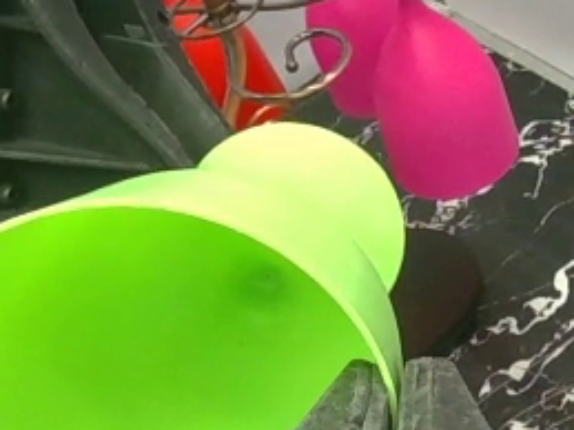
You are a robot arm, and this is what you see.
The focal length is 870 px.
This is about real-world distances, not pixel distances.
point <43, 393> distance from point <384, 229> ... 8.2 centimeters.
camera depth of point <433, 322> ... 67.6 centimeters.
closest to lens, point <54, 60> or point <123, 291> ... Point <123, 291>.
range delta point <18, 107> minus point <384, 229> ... 8.6 centimeters.
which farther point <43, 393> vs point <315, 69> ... Point <315, 69>.
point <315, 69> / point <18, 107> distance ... 70.6 centimeters.
